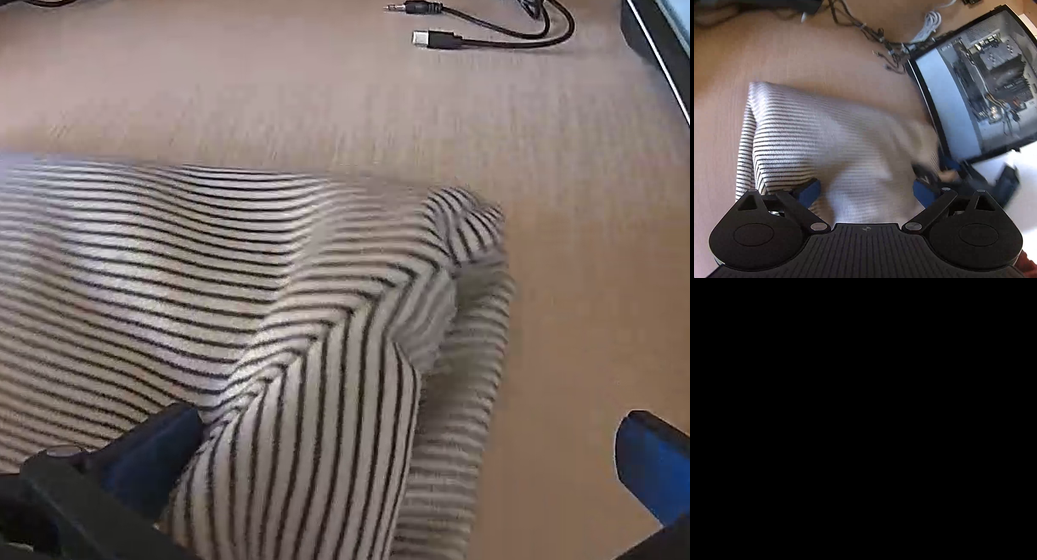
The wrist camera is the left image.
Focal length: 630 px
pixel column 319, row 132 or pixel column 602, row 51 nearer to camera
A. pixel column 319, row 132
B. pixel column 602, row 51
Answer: A
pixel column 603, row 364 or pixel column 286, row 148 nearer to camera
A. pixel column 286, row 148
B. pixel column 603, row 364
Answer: B
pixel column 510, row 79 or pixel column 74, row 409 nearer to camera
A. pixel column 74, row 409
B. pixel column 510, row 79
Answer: A
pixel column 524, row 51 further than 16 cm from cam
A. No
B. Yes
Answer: B
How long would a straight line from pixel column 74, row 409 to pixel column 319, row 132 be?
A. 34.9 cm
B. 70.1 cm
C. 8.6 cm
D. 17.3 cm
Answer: D
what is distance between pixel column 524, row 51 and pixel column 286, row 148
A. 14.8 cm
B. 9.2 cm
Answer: A
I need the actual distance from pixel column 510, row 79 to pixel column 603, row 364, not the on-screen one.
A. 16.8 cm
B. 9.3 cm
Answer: A
